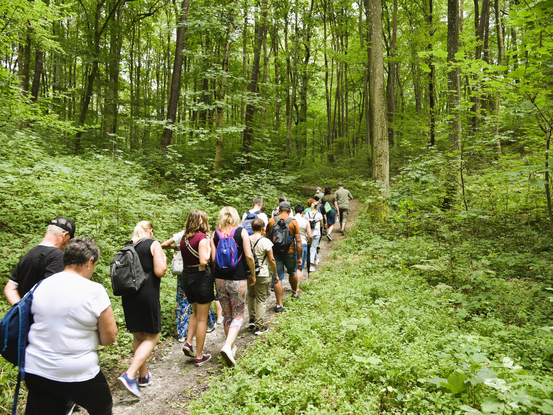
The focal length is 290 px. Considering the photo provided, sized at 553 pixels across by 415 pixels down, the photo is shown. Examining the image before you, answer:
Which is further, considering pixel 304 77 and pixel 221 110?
pixel 304 77

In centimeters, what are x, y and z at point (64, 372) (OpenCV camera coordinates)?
(-161, 126, 216)

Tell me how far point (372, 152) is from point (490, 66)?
5.28 m

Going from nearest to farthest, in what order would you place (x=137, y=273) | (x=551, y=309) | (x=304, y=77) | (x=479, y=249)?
(x=137, y=273), (x=551, y=309), (x=479, y=249), (x=304, y=77)

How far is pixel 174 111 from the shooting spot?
46.0 ft

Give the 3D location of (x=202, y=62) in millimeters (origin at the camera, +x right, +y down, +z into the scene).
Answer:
(-3018, -5844, 11572)

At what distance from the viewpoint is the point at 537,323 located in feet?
13.5

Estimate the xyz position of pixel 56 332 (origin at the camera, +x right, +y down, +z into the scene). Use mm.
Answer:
(-1663, 942, 2144)

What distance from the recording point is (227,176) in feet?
46.6

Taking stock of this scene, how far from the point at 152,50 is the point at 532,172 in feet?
111

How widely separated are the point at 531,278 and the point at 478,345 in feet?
10.5

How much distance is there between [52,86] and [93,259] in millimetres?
27893

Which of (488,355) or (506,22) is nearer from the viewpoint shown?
(488,355)

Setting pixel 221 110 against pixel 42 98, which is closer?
pixel 42 98

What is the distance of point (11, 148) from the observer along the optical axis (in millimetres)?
5998

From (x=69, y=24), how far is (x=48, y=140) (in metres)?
15.8

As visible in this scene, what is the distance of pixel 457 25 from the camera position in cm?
937

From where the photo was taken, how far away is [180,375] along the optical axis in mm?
4056

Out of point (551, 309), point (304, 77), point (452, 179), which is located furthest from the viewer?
point (304, 77)

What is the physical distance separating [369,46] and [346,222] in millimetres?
9059

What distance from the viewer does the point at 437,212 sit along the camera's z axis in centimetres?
807

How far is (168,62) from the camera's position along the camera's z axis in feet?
90.5

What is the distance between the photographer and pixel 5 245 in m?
5.85
